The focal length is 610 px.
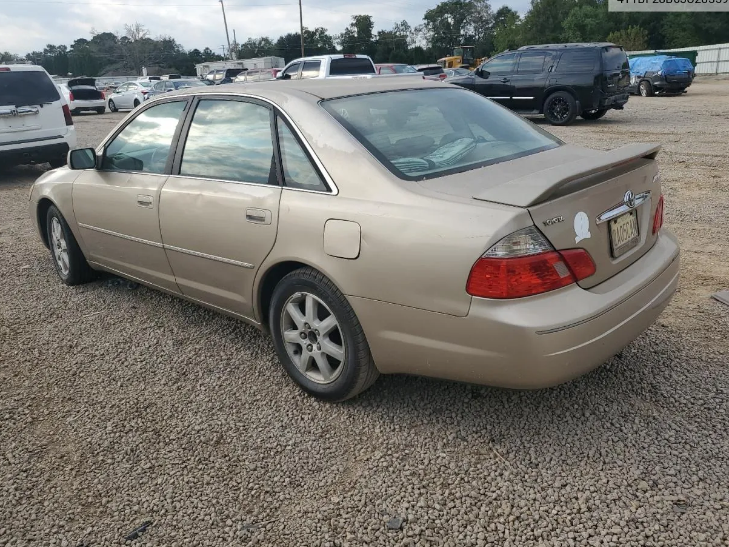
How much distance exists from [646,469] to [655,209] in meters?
1.28

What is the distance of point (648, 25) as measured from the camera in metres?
62.9

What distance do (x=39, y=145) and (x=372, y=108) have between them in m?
8.70

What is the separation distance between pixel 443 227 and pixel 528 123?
1714mm

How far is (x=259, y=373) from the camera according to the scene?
3500mm

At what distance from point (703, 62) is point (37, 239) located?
143 feet

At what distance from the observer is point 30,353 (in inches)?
152

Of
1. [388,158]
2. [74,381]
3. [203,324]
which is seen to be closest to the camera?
[388,158]

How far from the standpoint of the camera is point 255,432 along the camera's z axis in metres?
2.94

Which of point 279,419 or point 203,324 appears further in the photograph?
point 203,324

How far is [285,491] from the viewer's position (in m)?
2.53

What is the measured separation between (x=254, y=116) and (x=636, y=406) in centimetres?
245

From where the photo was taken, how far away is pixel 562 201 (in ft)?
8.00

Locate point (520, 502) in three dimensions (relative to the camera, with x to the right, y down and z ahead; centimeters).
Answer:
(61, 89, 238)

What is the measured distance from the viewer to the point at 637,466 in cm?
253

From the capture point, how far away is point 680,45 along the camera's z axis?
187 ft

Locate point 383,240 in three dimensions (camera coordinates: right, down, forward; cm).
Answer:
(8, -14, 257)

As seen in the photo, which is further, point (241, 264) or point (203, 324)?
point (203, 324)

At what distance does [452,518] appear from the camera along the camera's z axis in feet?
7.63

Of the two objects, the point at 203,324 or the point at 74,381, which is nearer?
the point at 74,381

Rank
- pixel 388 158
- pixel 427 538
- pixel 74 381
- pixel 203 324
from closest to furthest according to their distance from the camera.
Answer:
pixel 427 538 → pixel 388 158 → pixel 74 381 → pixel 203 324

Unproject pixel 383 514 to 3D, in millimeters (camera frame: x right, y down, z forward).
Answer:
(75, 928, 2368)

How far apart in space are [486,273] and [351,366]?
87 cm
